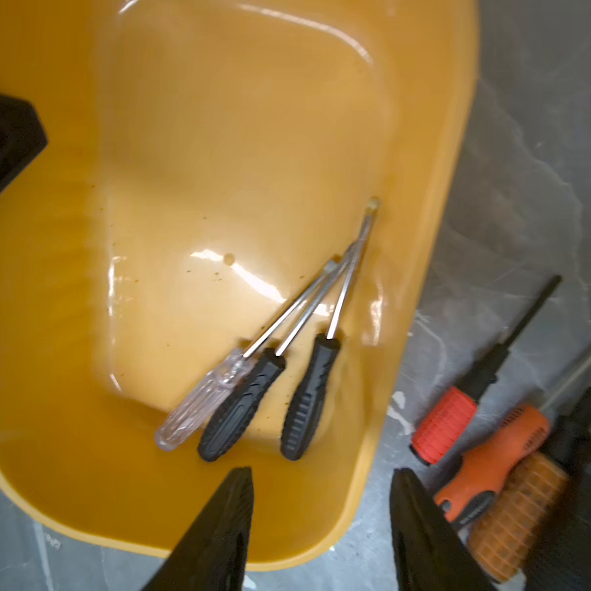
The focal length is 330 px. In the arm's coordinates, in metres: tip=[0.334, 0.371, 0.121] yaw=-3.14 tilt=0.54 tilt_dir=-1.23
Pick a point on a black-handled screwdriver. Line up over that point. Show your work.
Black-handled screwdriver: pixel (231, 419)
Spot straight below the gripper: (339, 412)
Offset right in the picture ≈ -0.062 m
Offset up in the picture ≈ -0.010 m
Picture right, in the arm's axes = (cos(yaw), sin(yaw)) = (cos(-3.14), sin(-3.14)) = (-1.000, -0.002)
Picture up, in the arm's axes = (-sin(yaw), cos(yaw)) = (0.002, -1.000)
Move = offset right × picture right + offset up × picture up = -0.062 × (-1.000, -0.002) + (-0.010) × (0.002, -1.000) = (0.062, 0.010) m
New position = tip + move = (0.334, 0.371) + (0.062, 0.010) = (0.396, 0.381) m
Distance to move = √(0.062² + 0.010²) = 0.063 m
Lined up to begin with (within 0.02 m)? 0.063 ≥ 0.02, so no
